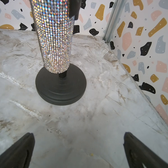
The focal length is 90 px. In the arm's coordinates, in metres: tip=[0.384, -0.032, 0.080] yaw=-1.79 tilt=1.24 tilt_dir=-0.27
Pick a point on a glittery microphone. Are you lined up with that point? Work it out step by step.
Glittery microphone: at (55, 36)
Where the gripper would land if it went straight down: (73, 151)
Error right in the image ≈ -0.035 m
Error up in the image ≈ 0.064 m
Image right, in the arm's axes = (cos(yaw), sin(yaw)) = (cos(-1.79), sin(-1.79)) = (-0.217, -0.976)
Image up, in the arm's axes = (-sin(yaw), cos(yaw)) = (0.976, -0.217)
Move = error right × image right + error up × image up = -0.035 × (-0.217, -0.976) + 0.064 × (0.976, -0.217) = (0.070, 0.020) m
New position = tip + move = (0.384, -0.032) + (0.070, 0.020) = (0.454, -0.012) m
Distance to move = √(0.070² + 0.020²) = 0.073 m
Lined up (within 0.02 m)? 0.073 ≥ 0.02, so no
